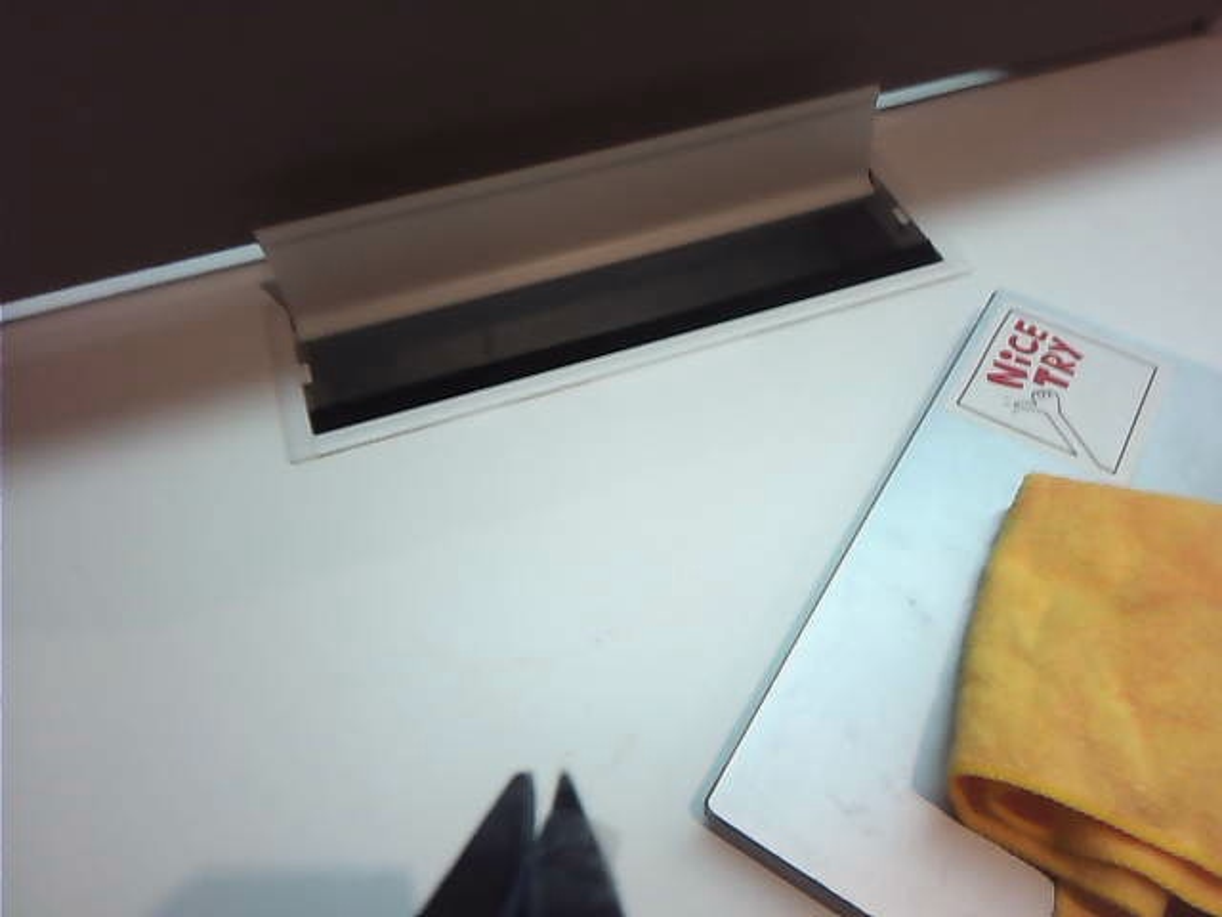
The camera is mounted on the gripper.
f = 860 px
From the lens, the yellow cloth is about 29.4cm away.
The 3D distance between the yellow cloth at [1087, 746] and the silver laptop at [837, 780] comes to 8.7cm.
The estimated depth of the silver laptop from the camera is 33.0cm.
